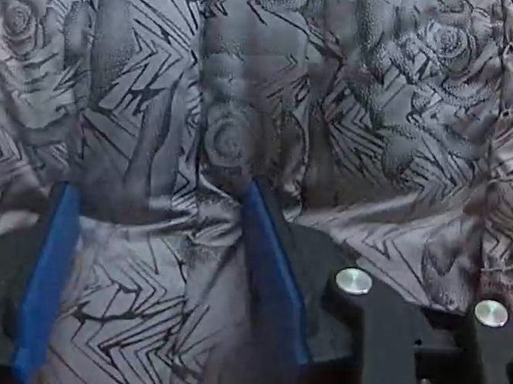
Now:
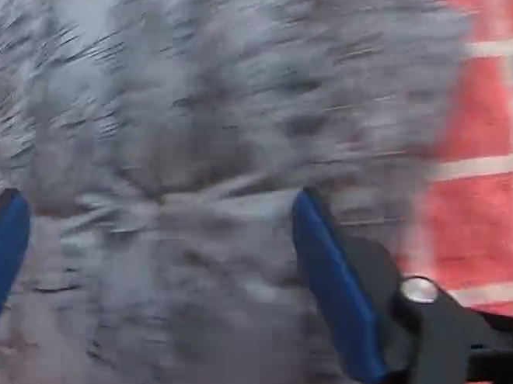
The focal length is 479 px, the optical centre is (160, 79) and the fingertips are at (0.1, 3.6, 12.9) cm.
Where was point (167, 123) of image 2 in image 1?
[276, 103]
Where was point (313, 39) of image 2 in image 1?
[478, 14]
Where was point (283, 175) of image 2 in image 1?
[432, 195]
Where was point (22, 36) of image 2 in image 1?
out of view
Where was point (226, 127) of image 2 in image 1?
[357, 123]
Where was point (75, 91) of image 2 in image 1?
[147, 42]
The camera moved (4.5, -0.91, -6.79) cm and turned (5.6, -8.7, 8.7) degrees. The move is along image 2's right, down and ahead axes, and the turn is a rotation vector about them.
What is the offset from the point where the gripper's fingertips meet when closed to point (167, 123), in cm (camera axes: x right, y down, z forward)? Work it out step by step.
Same point in image 1: (276, 103)
Lens distortion: small
With the camera's turn undone = (276, 103) rotated by (-5.6, 8.7, -8.7) degrees = (364, 128)
Parallax in x = 364 - 167 = 197 px
Pixels from centre = 364 - 160 = 204 px
Depth = (focal length * move right - pixels from centre * move ahead) / parallax = (479 * 4.5 - 204 * (-6.79)) / 197 = (2155.5 - (-1385.16)) / 197 = 3540.66 / 197 = 18.0 cm
Right of the camera = (x - centre x) * depth / focal length = (167 - 160) * 18.0 / 479 = 0.3 cm
Down from the camera = (y - centre y) * depth / focal length = (123 - 79) * 18.0 / 479 = 1.7 cm
From the fingertips = (right, down, depth) - fingertips = (0.3, 1.7, 18.0) - (0.1, 3.6, 12.9) = (0.2, -1.9, 5.1) cm
Would the fingertips close on that exact spot? no
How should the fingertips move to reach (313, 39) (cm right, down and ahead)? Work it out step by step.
Same point in image 1: (478, 14)
Lens distortion: too large to triangulate
Depth ≈ 17.2 cm
Right of the camera ≈ 5.7 cm
Down from the camera ≈ -1.5 cm
From the fingertips = (right, down, depth) - fingertips = (5.7, -1.5, 17.2) - (0.1, 3.6, 12.9) = (5.6, -5.1, 4.3) cm
Would the fingertips close on that exact spot? no
